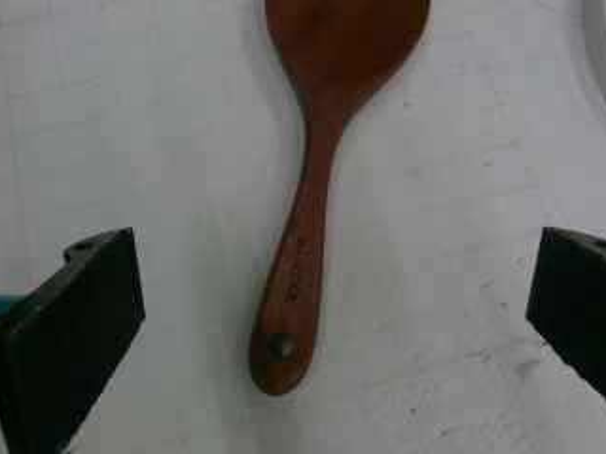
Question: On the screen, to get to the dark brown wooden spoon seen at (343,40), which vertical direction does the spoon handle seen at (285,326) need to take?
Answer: up

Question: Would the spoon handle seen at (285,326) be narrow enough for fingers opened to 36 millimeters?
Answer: yes

